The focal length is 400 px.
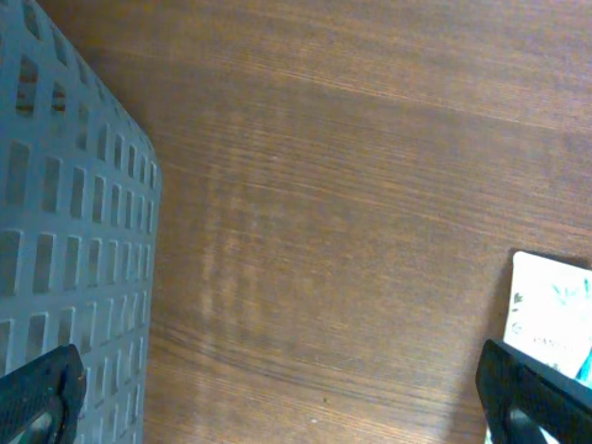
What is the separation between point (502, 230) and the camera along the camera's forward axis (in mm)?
354

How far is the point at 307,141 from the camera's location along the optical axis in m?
0.376

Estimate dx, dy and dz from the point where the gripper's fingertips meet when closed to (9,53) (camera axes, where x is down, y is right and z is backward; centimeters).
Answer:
(-9.9, -10.6, -5.4)

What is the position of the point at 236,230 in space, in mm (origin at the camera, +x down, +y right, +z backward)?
(7, -56, -370)

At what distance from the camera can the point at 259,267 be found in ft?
1.197

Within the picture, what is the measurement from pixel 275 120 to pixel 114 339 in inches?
9.20

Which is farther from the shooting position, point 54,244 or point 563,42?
point 563,42

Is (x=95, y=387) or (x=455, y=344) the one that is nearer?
(x=95, y=387)

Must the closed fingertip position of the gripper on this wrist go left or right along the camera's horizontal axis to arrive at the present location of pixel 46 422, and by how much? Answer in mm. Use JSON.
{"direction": "left", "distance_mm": 49}

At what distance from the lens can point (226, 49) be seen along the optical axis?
0.392 metres

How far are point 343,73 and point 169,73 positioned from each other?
171 mm

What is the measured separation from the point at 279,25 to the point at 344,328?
0.969 feet

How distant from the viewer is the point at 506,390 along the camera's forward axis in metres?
0.084

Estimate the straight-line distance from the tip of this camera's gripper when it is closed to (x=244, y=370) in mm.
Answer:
281

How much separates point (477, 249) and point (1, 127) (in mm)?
346

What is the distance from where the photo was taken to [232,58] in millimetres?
391

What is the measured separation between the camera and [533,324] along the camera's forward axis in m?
0.332

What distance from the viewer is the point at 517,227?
1.160 feet

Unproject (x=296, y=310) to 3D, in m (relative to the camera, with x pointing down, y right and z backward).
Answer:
(0.079, 0.000, -0.358)

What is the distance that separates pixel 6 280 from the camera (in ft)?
0.497

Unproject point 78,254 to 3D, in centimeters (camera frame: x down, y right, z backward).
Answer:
(1.8, -11.8, -21.3)

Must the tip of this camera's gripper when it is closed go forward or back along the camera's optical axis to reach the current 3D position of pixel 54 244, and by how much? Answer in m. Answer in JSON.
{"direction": "forward", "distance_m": 0.092}

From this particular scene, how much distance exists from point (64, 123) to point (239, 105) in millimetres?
210

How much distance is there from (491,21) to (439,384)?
33.3 centimetres

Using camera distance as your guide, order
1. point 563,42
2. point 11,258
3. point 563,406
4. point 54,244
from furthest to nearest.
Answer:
1. point 563,42
2. point 54,244
3. point 11,258
4. point 563,406

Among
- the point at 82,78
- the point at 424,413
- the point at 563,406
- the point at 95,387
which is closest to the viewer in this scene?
the point at 563,406
